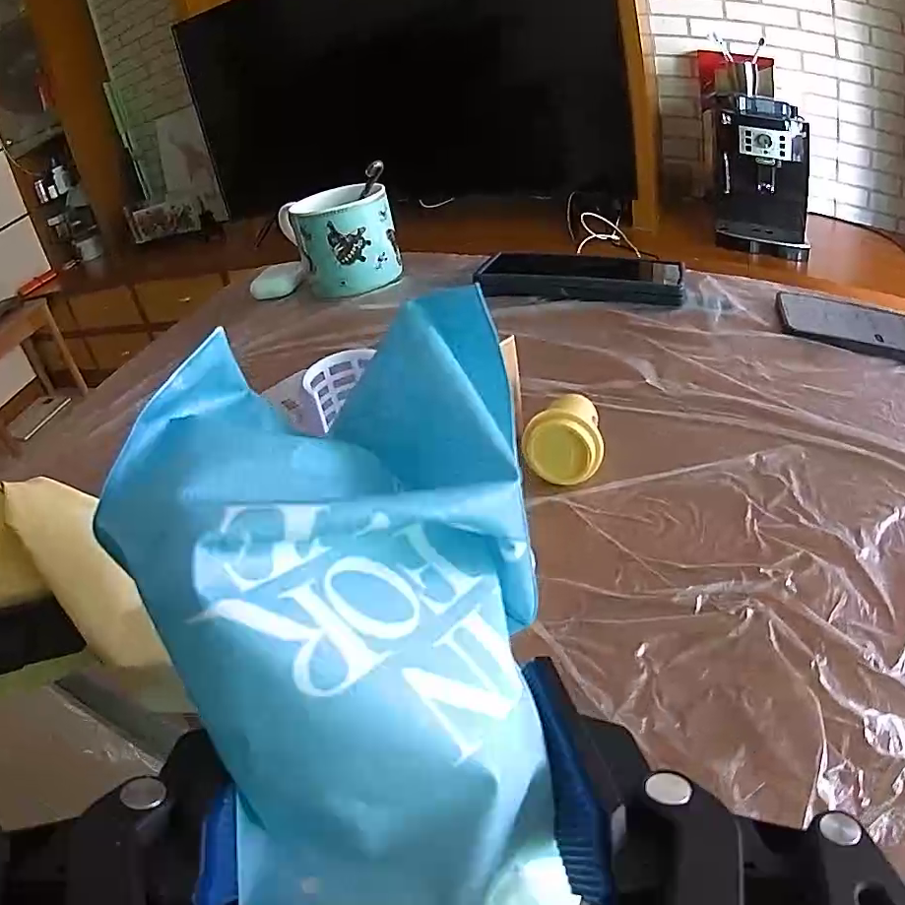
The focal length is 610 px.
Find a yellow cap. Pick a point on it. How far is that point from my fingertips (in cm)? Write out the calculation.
Where the fingertips would meet: at (410, 700), depth ≈ 12.9 cm
Yellow cap: at (563, 449), depth ≈ 26.1 cm
Ahead = object depth - fingertip depth = 26.1 - 12.9 = 13.2 cm
Right of the fingertips ≈ 6.9 cm
Down from the fingertips ≈ -7.3 cm
Total distance = √(ahead² + right² + down²) = √(13.2² + 6.9² + (-7.3)²) = 16.6 cm
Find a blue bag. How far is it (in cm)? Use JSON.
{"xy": [334, 591], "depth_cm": 8.4}
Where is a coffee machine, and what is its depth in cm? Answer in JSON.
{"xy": [760, 133], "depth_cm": 90.5}
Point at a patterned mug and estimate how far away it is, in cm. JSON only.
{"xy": [345, 235], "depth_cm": 44.2}
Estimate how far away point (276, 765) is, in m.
0.079
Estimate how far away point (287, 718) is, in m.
0.079
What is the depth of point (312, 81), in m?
1.288
